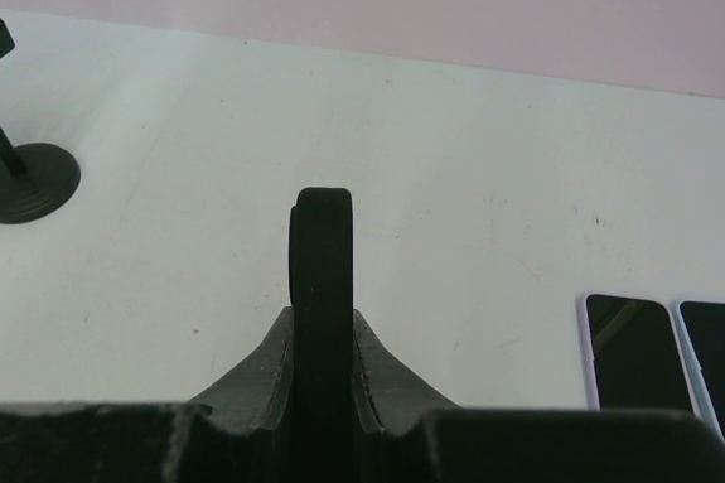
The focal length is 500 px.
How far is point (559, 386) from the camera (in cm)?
40.2
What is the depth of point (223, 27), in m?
0.697
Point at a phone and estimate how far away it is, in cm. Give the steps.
Position in the image: (633, 363)
Edges: (585, 359), (679, 351)
Size in the image = sqrt((679 - 585)^2 + (359 - 351)^2) = 94 px
Real size ≈ 8.0 cm
Distance = focal length * real size / size in the image = 500 * 8.0 / 94 = 42.6 cm
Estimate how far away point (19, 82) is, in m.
0.658
